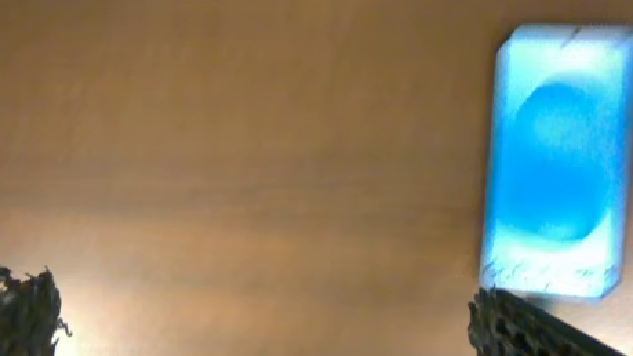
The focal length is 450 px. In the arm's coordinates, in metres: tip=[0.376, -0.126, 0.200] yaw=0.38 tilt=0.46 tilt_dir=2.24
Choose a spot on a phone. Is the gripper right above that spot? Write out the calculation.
Phone: pixel (568, 66)
Where the gripper would land: (316, 197)
Error right in the picture ≈ 0.154 m
Error up in the picture ≈ 0.085 m
Picture right, in the arm's axes = (cos(yaw), sin(yaw)) = (cos(0.38), sin(0.38)) = (0.929, 0.371)
Picture up, in the arm's axes = (-sin(yaw), cos(yaw)) = (-0.371, 0.929)
Move = error right × picture right + error up × picture up = 0.154 × (0.929, 0.371) + 0.085 × (-0.371, 0.929) = (0.112, 0.136) m
Goal = tip + move = (0.376, -0.126) + (0.112, 0.136) = (0.488, 0.010) m
Length of the move = √(0.112² + 0.136²) = 0.176 m
Lined up (within 0.02 m)? 0.176 ≥ 0.02, so no
